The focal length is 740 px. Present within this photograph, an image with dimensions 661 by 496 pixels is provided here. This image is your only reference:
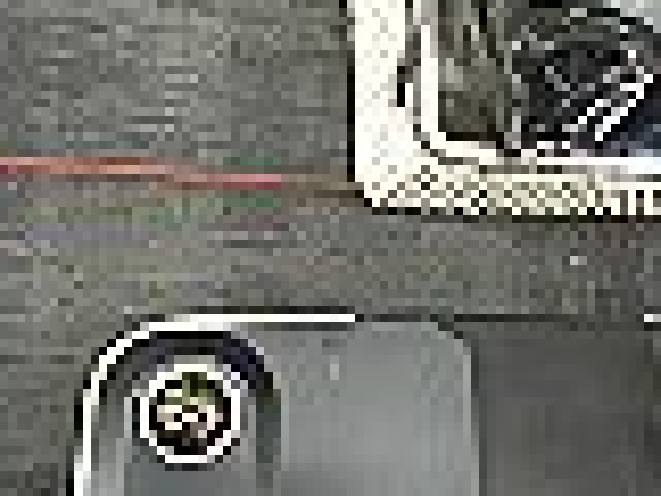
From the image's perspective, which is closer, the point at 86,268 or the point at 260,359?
the point at 260,359

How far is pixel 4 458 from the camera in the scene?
0.650 m

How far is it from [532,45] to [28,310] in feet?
1.556

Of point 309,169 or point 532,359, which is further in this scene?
point 309,169

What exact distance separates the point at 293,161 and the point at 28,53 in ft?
0.826

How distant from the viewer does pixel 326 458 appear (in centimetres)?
43.7

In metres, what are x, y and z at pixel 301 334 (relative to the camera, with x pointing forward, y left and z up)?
(0.456, 0.016, -0.053)

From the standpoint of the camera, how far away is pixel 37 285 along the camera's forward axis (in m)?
0.683

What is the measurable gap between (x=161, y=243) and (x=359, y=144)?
0.214 meters

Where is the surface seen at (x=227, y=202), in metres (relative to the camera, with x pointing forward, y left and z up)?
(0.734, 0.095, 0.043)

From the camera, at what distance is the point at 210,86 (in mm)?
753

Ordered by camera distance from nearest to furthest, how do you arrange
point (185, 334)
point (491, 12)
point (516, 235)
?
point (185, 334) → point (491, 12) → point (516, 235)

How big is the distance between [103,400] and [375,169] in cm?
37.6

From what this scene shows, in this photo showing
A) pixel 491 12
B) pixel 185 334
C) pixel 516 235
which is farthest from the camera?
pixel 516 235

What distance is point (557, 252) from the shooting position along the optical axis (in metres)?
0.804

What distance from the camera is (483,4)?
61.1 centimetres

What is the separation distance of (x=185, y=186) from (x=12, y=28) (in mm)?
203

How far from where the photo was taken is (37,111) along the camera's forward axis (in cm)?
71.3

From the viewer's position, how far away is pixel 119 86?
0.733 m

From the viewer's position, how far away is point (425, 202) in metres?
0.740

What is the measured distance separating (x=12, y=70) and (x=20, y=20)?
4.8 centimetres

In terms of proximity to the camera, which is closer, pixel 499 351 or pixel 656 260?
pixel 499 351

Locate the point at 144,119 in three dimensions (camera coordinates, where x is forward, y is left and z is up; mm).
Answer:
(732, 170, 119)
